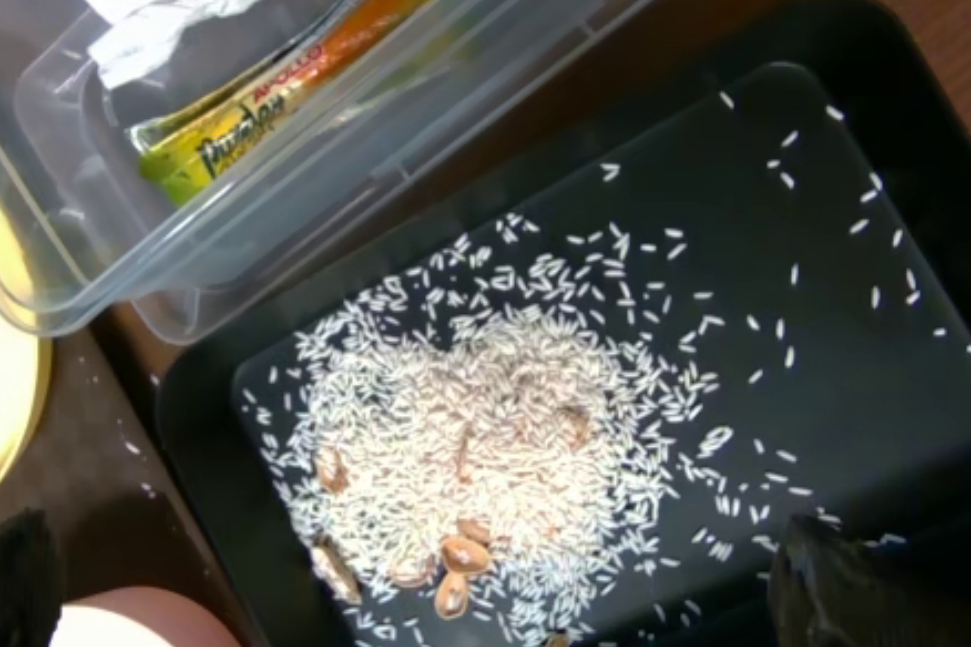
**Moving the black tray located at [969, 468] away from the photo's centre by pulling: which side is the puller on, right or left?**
Right

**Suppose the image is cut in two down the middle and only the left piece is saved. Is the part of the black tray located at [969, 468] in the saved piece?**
No

